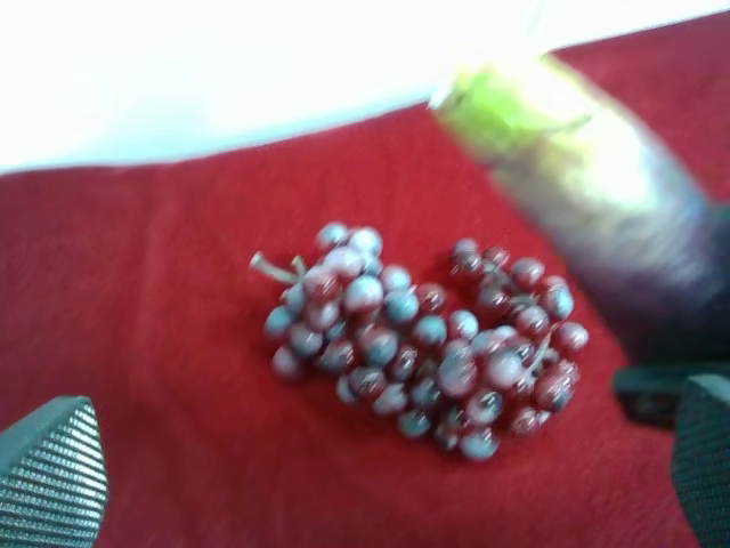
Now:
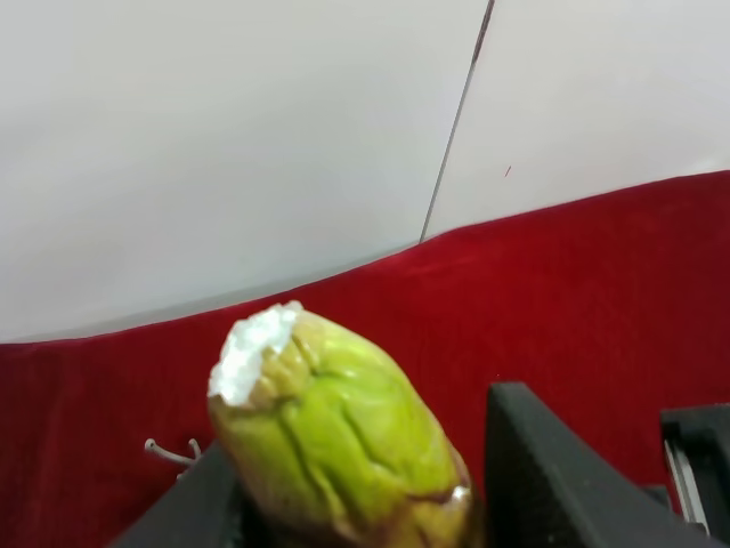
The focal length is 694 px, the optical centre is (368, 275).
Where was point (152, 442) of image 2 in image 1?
[259, 257]
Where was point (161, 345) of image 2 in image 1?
[252, 168]
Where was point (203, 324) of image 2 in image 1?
[292, 149]
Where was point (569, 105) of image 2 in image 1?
out of view
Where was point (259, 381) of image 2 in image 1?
moved
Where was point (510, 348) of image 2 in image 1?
hidden
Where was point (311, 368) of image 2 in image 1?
moved
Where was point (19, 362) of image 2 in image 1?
[114, 181]
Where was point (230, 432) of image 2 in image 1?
on the gripper
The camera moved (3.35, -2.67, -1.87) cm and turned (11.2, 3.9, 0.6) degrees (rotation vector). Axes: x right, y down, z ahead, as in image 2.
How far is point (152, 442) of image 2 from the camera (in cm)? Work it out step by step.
Match in image 1: (259, 257)
Lens distortion: small
Corrected for the turn = (259, 257) rotated by (-11.2, -3.9, -0.6) degrees = (208, 396)
Parallax in x = 208 - 152 = 56 px
Pixels from centre = 208 - 368 = -160 px
Depth = (focal length * move right - pixels from centre * move ahead) / parallax = (694 * 3.35 - (-160) * (-1.87)) / 56 = (2324.9 - 299.2) / 56 = 2025.7 / 56 = 36.2 cm
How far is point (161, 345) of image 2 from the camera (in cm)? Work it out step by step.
Match in image 1: (252, 168)
Lens distortion: small
Corrected for the turn = (252, 168) rotated by (-11.2, -3.9, -0.6) degrees = (204, 306)
Parallax in x = 204 - 161 = 43 px
Pixels from centre = 204 - 368 = -164 px
Depth = (focal length * move right - pixels from centre * move ahead) / parallax = (694 * 3.35 - (-164) * (-1.87)) / 43 = (2324.9 - 306.68) / 43 = 2018.22 / 43 = 46.9 cm
